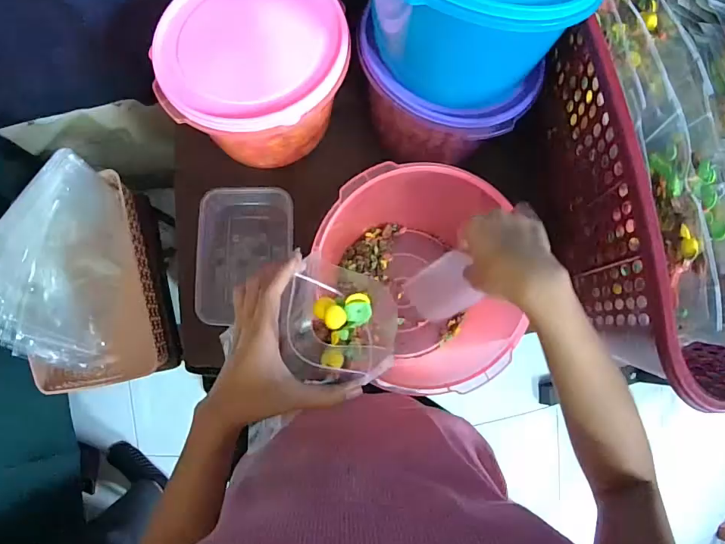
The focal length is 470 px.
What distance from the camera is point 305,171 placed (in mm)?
594

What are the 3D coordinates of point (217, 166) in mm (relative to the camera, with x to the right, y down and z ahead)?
(-189, -137, 577)

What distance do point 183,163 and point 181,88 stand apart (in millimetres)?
184

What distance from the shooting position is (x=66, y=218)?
0.582m

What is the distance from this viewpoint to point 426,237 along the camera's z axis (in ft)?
1.994

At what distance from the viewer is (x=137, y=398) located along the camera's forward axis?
1189 mm

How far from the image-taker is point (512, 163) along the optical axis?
113.4cm

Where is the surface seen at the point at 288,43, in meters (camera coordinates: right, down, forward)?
(-0.070, -0.226, 0.418)

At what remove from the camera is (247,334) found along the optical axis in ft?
1.089

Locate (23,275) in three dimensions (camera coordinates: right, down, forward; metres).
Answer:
(-0.500, 0.024, 0.561)

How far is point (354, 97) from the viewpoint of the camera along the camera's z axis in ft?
1.888

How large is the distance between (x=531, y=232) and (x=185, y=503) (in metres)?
0.340

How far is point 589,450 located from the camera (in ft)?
1.006

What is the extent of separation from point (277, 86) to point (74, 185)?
14.82 inches

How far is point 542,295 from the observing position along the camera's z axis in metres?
0.306
